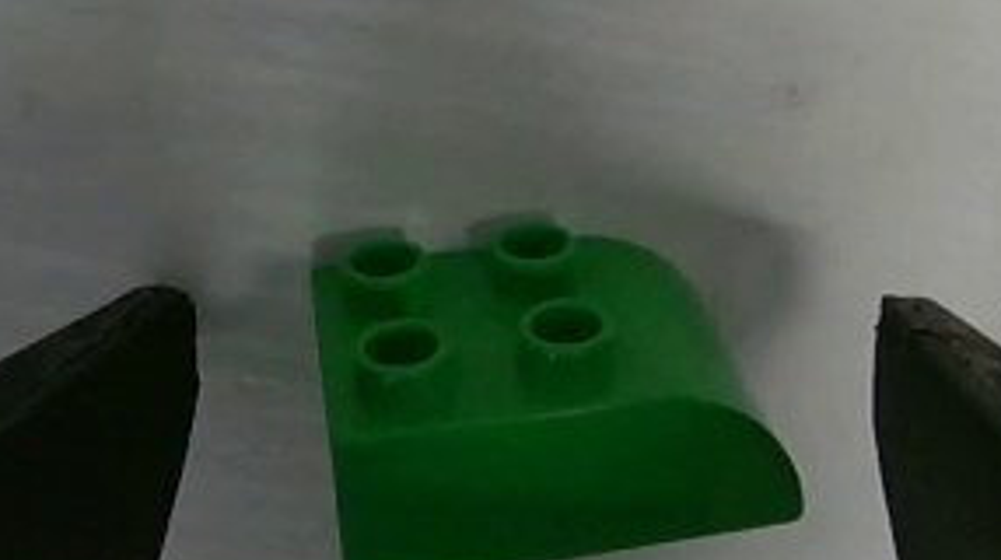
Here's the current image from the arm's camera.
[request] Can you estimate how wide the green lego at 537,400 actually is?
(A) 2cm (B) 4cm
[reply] B
